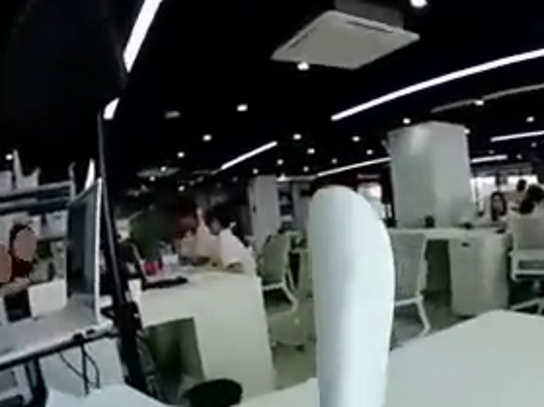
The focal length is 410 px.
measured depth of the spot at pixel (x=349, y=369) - 0.07m
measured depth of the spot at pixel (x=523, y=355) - 0.60m
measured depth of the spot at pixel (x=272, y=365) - 2.11m
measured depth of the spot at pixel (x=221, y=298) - 2.02m
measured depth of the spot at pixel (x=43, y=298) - 1.68m
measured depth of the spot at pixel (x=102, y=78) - 0.61m
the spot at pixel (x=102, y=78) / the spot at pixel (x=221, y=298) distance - 1.57m
